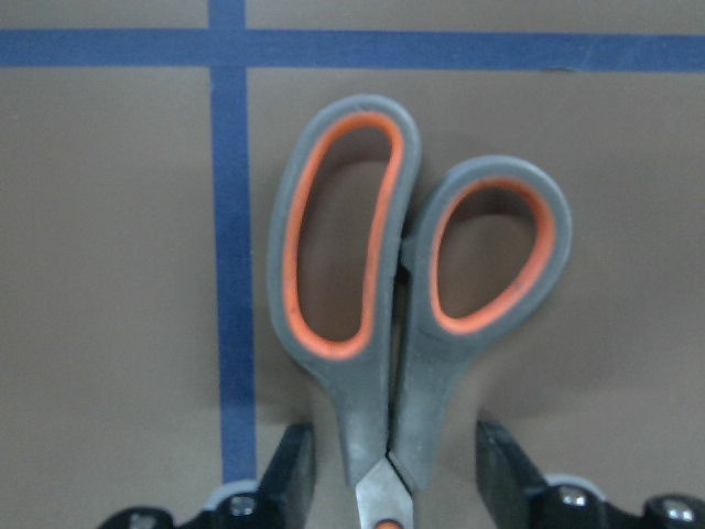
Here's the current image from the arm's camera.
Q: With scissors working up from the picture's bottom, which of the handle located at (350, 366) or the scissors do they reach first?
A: the scissors
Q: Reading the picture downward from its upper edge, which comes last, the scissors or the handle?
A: the scissors
